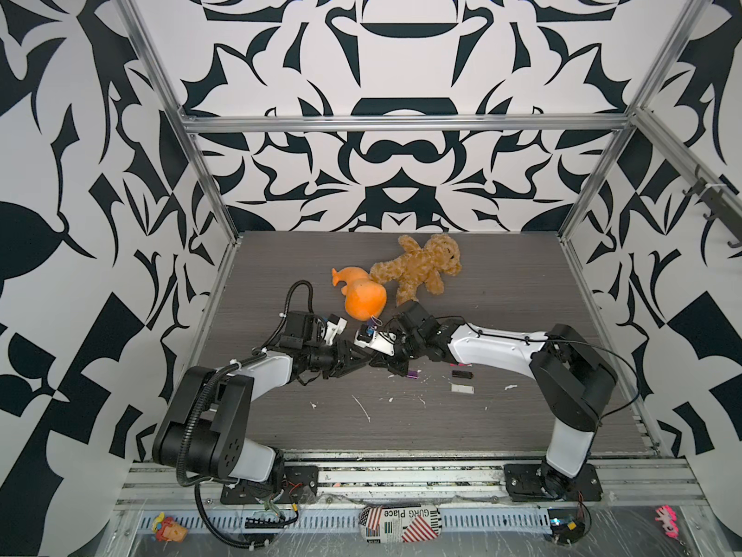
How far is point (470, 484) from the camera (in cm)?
76.5
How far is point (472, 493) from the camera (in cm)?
74.7
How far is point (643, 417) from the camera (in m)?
0.892
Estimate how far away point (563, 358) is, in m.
0.537
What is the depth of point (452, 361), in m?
0.663
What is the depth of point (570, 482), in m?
0.638
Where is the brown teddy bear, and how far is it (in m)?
(427, 263), 1.061 m
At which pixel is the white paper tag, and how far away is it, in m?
(470, 389), 0.885 m
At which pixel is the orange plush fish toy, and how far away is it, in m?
(366, 298), 0.962 m
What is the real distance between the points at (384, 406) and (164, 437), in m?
0.520
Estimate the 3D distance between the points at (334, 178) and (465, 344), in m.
0.705
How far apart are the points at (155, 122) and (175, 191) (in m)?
0.168
